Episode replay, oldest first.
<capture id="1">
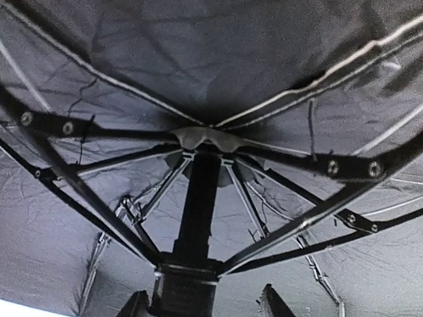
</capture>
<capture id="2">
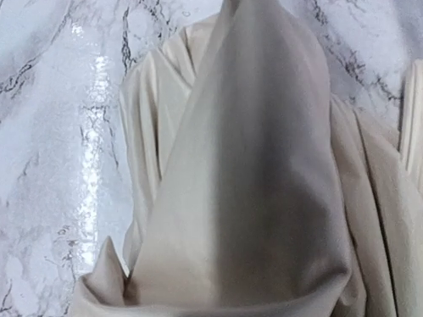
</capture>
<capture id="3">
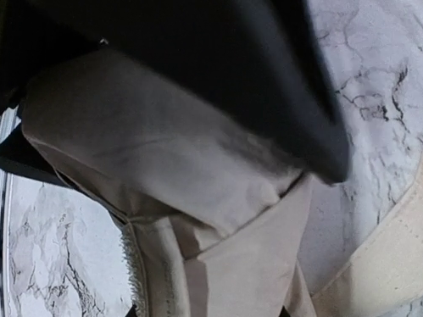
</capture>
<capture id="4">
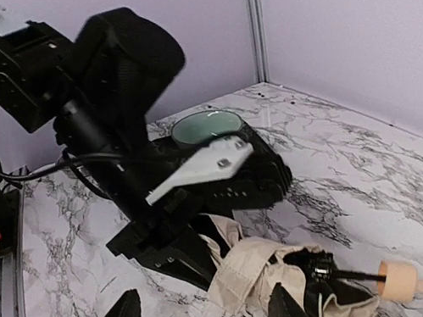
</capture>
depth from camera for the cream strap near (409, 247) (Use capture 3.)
89 mm
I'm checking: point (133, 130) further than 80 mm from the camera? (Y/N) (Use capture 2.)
Y
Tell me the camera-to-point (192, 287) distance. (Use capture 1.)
93 mm
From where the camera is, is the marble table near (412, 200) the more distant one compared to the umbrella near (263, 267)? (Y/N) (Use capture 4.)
Y
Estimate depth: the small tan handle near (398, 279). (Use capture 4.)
155 mm
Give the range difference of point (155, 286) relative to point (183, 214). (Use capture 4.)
94 mm
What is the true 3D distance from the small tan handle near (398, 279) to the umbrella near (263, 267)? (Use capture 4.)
96 mm
